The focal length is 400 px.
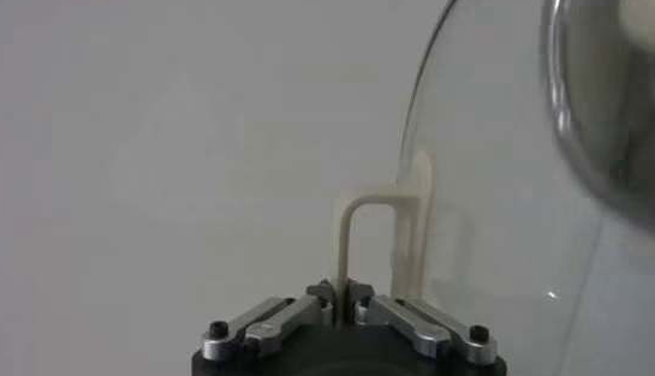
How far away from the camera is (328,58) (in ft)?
1.486

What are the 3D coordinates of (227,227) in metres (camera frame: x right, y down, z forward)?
(-0.134, 0.053, 0.528)

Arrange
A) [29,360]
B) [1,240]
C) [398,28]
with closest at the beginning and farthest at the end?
[398,28] < [1,240] < [29,360]

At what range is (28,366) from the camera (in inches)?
23.30

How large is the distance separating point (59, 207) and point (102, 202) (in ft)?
0.197

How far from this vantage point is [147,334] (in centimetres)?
58.2

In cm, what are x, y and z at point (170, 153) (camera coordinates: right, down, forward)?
(-19.9, -4.4, 49.5)

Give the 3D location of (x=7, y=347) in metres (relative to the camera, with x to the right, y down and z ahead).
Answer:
(-0.481, 0.240, 0.581)

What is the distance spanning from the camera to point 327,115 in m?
0.478

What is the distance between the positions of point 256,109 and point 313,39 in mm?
106

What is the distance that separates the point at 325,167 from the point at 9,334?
21.06 inches

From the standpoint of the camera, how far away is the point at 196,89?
1.538ft

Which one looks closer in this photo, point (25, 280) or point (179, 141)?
point (179, 141)

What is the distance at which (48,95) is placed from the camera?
18.55 inches

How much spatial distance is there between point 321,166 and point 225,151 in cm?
12.2

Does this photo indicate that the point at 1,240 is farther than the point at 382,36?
Yes

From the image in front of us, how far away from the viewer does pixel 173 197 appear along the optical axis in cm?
51.5

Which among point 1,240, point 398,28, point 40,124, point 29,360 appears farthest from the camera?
point 29,360

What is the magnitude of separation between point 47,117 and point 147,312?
0.296 m

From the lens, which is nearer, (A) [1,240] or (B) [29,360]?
(A) [1,240]

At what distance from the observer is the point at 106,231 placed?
52.9 centimetres

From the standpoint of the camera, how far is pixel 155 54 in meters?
0.456

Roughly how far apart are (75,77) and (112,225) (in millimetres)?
193
